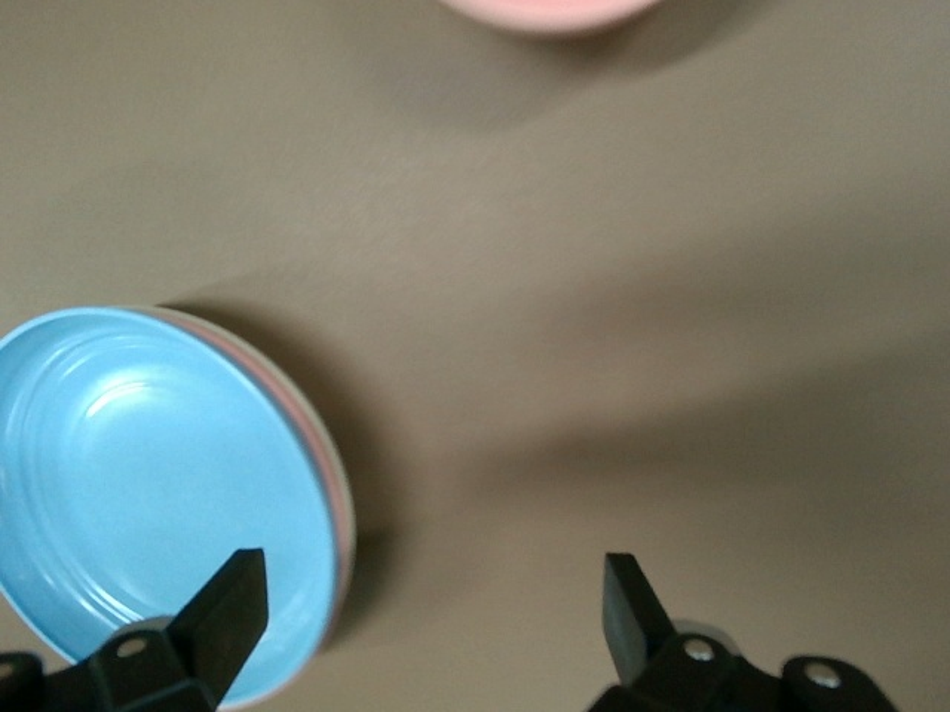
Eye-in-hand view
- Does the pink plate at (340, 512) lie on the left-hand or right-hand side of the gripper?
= left
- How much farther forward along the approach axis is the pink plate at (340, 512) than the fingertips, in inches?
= 3.3
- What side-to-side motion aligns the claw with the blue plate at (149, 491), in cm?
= left by 15.2
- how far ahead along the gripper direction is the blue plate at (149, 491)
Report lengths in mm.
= 119
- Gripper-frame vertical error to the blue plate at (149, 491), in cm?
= down by 2.0
